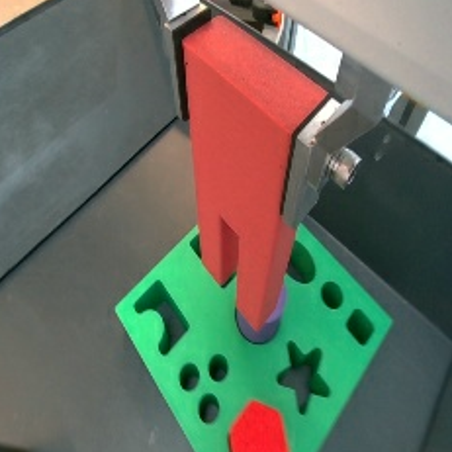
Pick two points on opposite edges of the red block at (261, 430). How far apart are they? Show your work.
Actual size ≈ 4.3 cm
Edges: (231, 430), (282, 430)
Apparent size = 282 - 231 = 51 px
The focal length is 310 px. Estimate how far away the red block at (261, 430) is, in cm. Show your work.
Distance from the camera = focal length × actual size / apparent size = 310 × 4.3 / 51 = 26.1 cm
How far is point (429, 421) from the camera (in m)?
0.351
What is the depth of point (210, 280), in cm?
37.0
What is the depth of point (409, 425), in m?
0.348
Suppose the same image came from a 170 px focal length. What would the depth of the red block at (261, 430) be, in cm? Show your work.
Distance from the camera = focal length × actual size / apparent size = 170 × 4.3 / 51 = 14.3 cm
